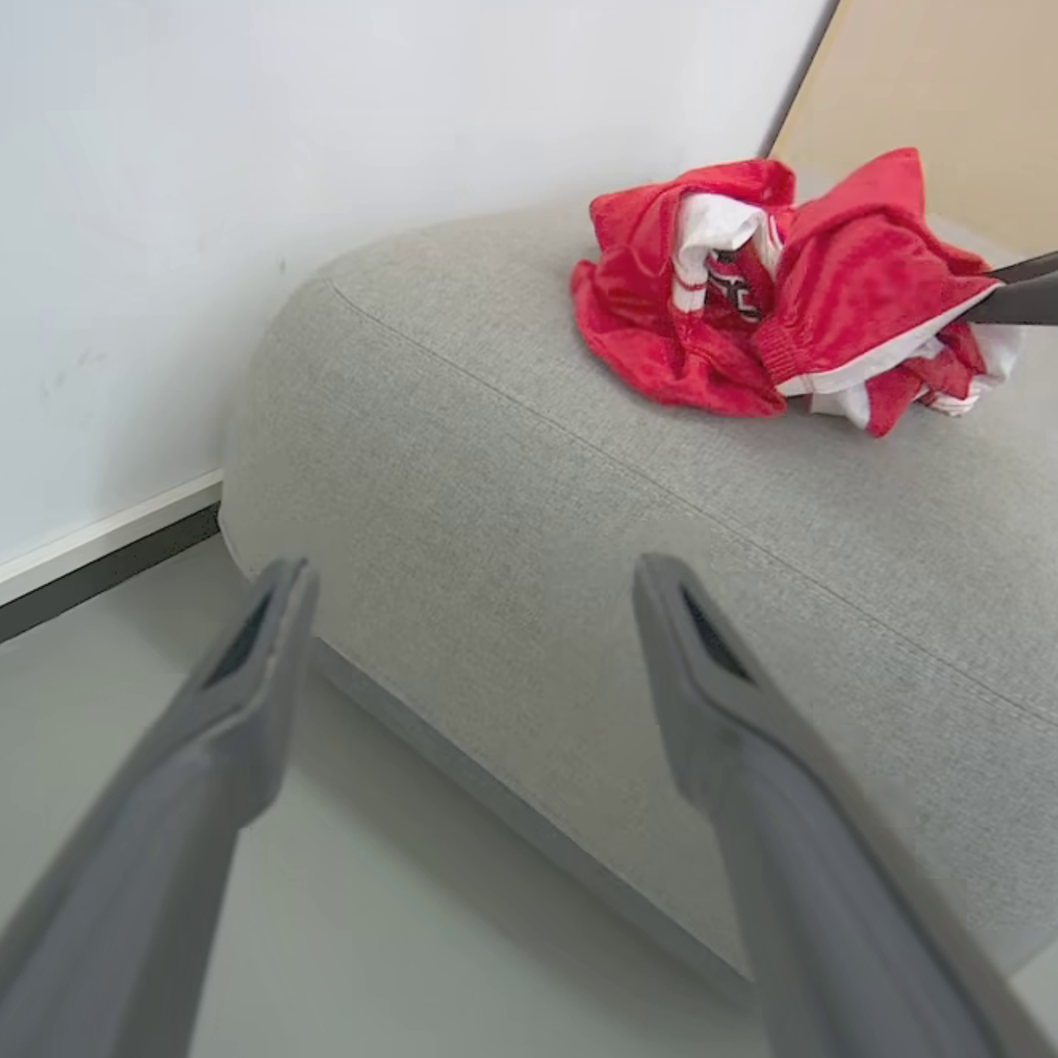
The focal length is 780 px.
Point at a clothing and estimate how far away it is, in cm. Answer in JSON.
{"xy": [764, 300], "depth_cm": 41.6}
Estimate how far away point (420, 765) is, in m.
0.613
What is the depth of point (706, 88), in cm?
113.5
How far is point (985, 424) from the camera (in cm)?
47.3
